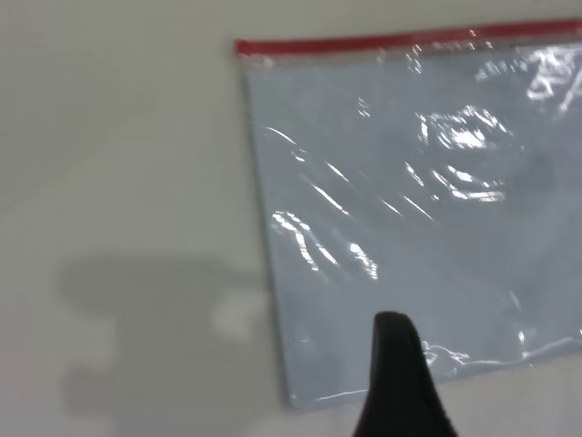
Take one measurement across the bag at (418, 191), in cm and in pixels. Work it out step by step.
Actual span ≈ 23.0 cm
Edge pixels: (408, 33), (429, 366)
Span in the image = √((429 − 408)² + (366 − 33)²) = 334 px
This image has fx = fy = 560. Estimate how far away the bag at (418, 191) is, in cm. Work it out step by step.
Distance from the camera = focal length × actual span ÷ span in the image = 560 × 23.0 ÷ 334 = 38.6 cm
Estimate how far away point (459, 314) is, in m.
0.372
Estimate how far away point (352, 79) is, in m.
0.384
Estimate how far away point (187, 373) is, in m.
0.329
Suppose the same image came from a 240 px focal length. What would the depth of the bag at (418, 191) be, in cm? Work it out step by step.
Distance from the camera = focal length × actual span ÷ span in the image = 240 × 23.0 ÷ 334 = 16.5 cm
